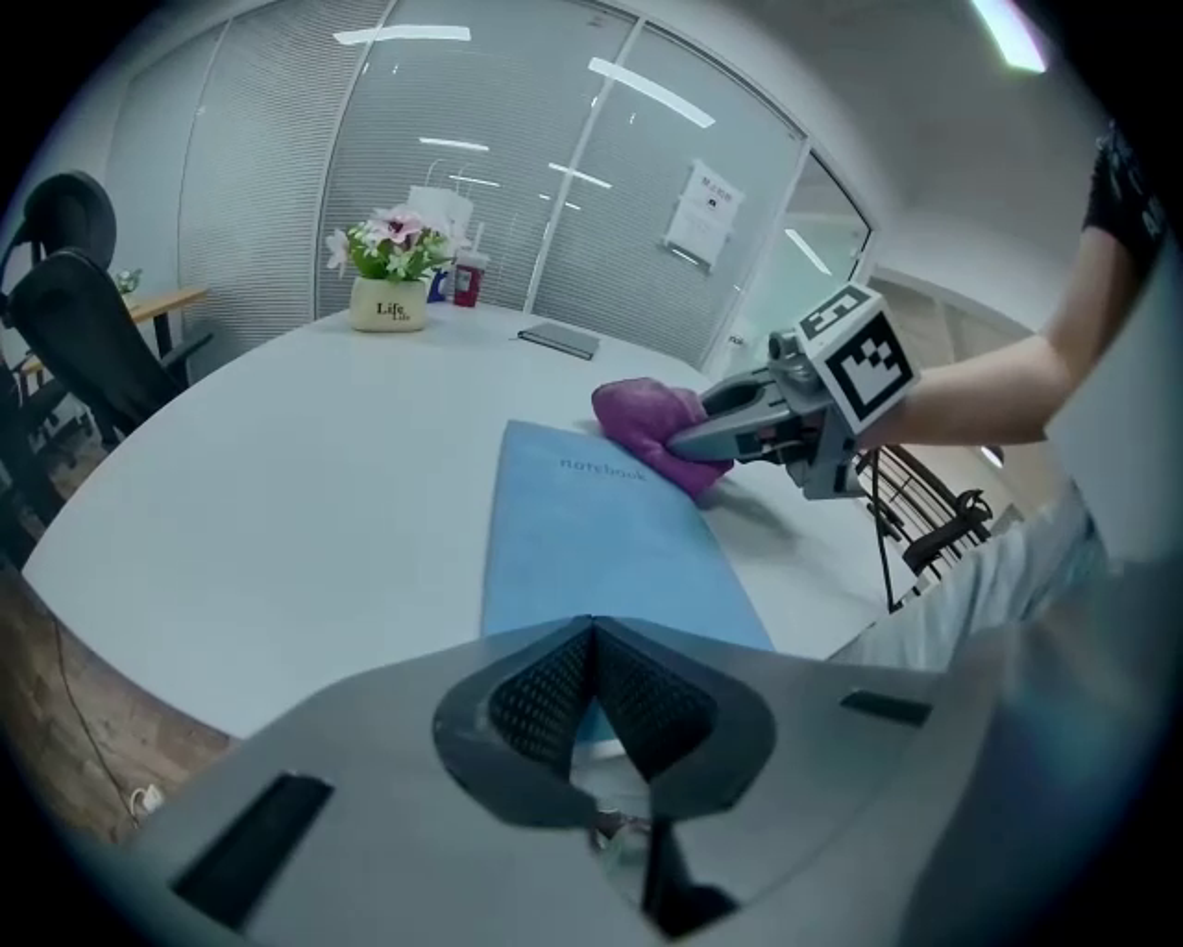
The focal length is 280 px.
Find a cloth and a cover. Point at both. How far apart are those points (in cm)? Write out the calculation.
Cloth: at (647, 411), depth ~ 23.4 cm
Cover: at (592, 537), depth ~ 15.8 cm
Difference across the image ~ 10.3 cm
Depth difference = 23.4 - 15.8 = 7.6 cm
Straight-line distance = sqrt(difference across the image**2 + depth difference**2) = sqrt(10.3**2 + 7.6**2) = 12.8 cm
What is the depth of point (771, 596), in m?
0.17
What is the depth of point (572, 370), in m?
0.43
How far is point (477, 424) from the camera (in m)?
0.22
